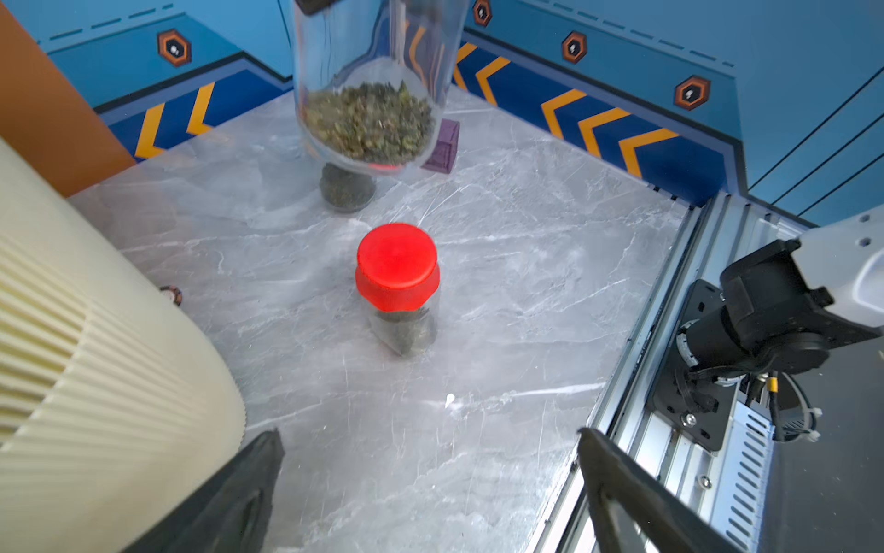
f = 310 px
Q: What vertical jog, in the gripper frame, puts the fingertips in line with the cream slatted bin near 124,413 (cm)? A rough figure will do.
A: It's 4 centimetres down.
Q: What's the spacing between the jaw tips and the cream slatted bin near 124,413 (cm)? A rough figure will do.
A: Around 17 centimetres, I'd say.
